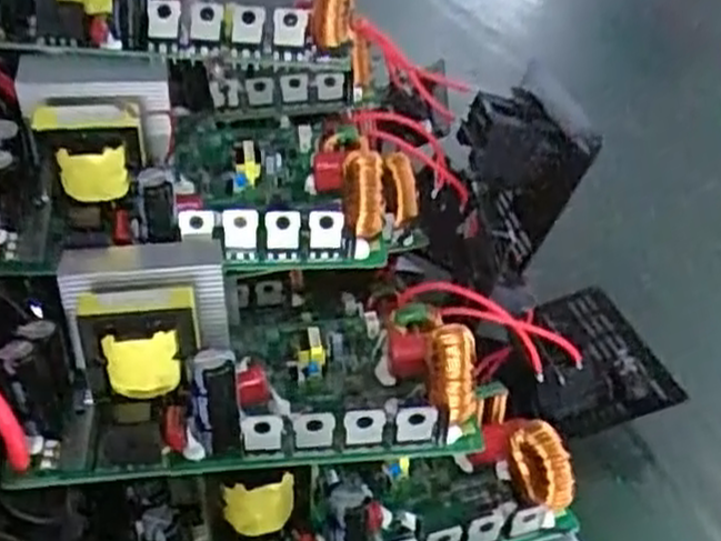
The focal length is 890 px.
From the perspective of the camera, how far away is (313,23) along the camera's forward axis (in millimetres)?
391

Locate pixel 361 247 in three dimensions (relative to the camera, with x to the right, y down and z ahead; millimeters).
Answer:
(0, -11, 416)

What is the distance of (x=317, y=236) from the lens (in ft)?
1.34

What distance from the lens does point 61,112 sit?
40.4cm

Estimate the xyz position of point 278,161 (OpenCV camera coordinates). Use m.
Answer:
(-0.041, -0.054, 0.439)

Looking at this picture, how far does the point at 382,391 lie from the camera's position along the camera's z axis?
1.230 ft

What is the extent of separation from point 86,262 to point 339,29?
15.1 centimetres

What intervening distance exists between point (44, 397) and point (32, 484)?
4.4 cm

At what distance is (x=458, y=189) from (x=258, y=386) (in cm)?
19.9

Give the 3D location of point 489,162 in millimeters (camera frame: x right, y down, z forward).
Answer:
(69, -58, 490)

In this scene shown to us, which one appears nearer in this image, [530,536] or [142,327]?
[142,327]

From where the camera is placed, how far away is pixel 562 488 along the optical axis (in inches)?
14.92

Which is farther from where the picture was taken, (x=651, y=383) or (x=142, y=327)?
(x=651, y=383)

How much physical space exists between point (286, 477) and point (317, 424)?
0.113 ft

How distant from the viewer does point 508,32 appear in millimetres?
925

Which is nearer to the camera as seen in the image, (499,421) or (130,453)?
(130,453)

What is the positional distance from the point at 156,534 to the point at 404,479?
119 millimetres

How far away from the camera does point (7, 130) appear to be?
40.8cm

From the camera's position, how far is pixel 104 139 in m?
0.40

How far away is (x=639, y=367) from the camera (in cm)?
45.3

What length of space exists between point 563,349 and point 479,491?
0.251ft

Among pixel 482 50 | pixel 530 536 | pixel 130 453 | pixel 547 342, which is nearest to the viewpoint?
pixel 130 453

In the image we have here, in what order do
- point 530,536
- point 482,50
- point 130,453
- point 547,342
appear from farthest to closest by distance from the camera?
point 482,50, point 547,342, point 530,536, point 130,453
